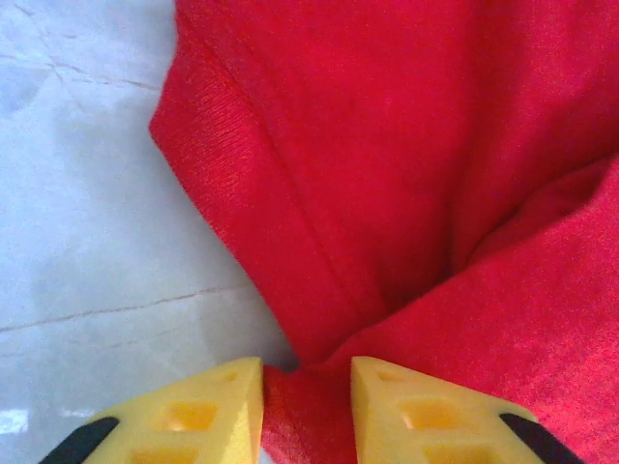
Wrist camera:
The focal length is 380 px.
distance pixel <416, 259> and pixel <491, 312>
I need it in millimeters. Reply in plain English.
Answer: The distance is about 22 millimeters.
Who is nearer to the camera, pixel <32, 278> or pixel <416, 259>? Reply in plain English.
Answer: Pixel <32, 278> is closer to the camera.
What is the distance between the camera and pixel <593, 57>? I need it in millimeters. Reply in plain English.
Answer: Approximately 92 millimeters.
